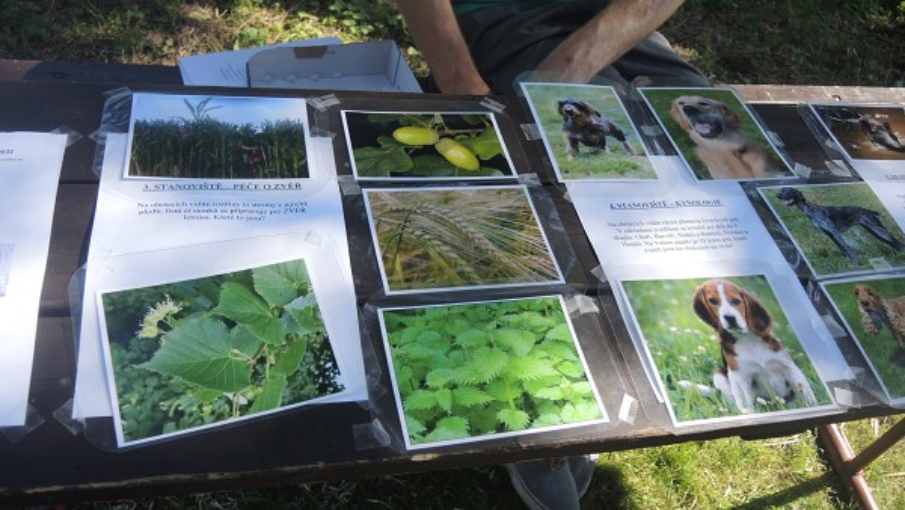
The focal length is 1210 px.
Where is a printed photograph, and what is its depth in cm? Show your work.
Pixel: (214, 350)
Edges: (109, 371), (323, 329)
Size in the image = √((323 - 109)² + (371 - 329)²) = 218 px
Actual size ≈ 14.1 cm
Depth = focal length × actual size / size in the image = 1210 × 14.1 / 218 = 78.3 cm
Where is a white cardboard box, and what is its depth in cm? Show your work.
Pixel: (334, 68)
Edges: (248, 67), (411, 70)
Size in the image = √((411 - 248)² + (70 - 67)²) = 163 px
Actual size ≈ 16.6 cm
Depth = focal length × actual size / size in the image = 1210 × 16.6 / 163 = 123.2 cm
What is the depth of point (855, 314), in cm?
91.5
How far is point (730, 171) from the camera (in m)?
1.021
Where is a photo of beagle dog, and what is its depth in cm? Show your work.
Pixel: (748, 349)
Edges: (706, 281), (785, 402)
Size in the image = √((785 - 706)² + (402 - 281)²) = 145 px
Actual size ≈ 10.4 cm
Depth = focal length × actual size / size in the image = 1210 × 10.4 / 145 = 86.8 cm
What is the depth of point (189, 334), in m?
0.777
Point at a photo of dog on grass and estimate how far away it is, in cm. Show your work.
Pixel: (723, 347)
Edges: (622, 285), (828, 403)
Size in the image = √((828 - 622)² + (403 - 285)²) = 237 px
Actual size ≈ 17.1 cm
Depth = focal length × actual size / size in the image = 1210 × 17.1 / 237 = 87.3 cm
